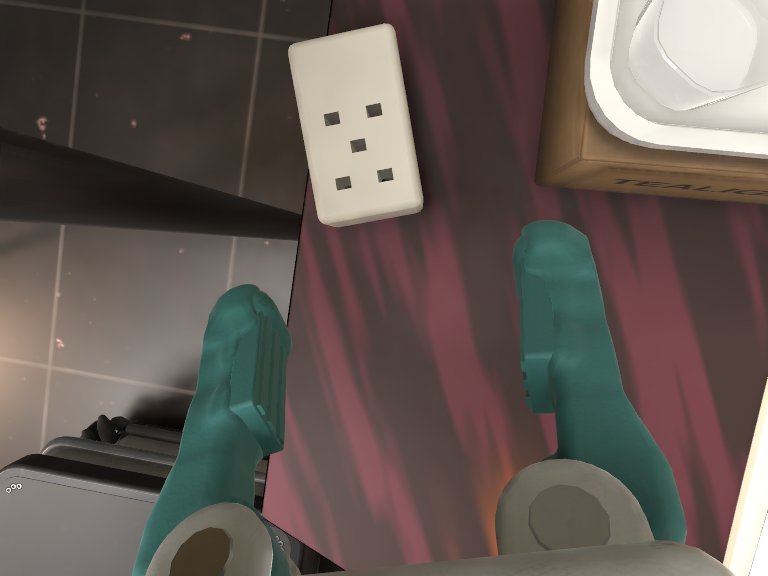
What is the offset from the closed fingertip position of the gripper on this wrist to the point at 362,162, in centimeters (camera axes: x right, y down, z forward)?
(-1.0, -4.2, 3.6)

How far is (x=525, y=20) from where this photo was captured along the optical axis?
0.18 metres

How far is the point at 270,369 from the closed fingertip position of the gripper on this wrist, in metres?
0.04

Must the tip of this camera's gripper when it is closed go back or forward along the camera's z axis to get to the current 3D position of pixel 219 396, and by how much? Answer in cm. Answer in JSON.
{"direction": "back", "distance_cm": 2.7}

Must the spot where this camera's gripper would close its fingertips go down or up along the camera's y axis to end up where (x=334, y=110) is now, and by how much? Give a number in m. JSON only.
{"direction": "up", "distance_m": 0.059}

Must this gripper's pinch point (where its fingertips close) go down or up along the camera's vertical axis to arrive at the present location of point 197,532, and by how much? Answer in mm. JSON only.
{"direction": "down", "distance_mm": 35}

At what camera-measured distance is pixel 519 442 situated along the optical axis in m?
0.19

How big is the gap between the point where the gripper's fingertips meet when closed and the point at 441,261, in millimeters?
68

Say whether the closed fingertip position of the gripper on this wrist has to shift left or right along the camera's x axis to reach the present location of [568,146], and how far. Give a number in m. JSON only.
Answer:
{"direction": "right", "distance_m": 0.051}

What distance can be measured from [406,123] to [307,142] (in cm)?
3.3

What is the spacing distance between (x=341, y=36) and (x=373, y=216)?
0.191ft

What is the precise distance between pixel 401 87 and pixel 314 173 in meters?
0.04

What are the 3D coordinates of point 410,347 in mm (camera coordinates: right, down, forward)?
(10, 23, 191)

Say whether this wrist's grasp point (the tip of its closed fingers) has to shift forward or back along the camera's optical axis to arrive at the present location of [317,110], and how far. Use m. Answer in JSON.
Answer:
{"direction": "forward", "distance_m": 0.035}

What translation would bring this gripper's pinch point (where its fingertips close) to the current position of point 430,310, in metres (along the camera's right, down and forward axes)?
(0.016, 0.008, 0.066)

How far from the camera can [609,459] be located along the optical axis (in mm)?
66

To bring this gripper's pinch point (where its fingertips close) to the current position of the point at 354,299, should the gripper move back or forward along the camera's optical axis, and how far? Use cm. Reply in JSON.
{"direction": "forward", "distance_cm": 6.8}

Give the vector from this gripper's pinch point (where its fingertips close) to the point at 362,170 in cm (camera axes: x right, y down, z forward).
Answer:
(-1.0, -3.9, 3.6)

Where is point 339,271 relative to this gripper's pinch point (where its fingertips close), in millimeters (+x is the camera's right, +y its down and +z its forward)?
(-20, -7, 67)

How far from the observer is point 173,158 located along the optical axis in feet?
2.63
